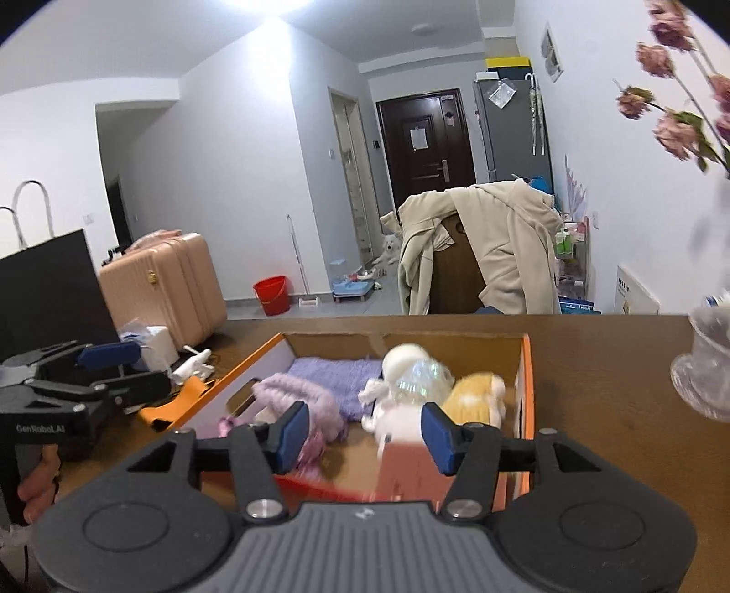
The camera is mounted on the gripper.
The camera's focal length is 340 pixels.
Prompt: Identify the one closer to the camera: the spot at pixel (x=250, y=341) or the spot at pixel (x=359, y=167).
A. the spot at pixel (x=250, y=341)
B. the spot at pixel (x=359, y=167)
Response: A

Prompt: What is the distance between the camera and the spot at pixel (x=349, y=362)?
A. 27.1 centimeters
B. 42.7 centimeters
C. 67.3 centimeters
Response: B

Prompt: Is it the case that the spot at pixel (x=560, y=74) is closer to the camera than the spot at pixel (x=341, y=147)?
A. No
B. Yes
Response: B

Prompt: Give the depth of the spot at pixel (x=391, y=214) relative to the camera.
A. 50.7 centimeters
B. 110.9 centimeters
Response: B

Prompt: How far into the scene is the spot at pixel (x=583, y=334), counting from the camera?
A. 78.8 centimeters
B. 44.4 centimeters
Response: B

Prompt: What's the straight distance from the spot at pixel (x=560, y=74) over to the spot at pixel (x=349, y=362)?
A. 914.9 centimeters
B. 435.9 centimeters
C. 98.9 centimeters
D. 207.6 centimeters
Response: D

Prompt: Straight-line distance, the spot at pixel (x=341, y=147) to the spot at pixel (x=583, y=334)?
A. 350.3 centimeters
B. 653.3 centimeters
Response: A

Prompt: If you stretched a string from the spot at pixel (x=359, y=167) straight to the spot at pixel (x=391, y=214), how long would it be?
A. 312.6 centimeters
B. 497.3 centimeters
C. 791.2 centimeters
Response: A

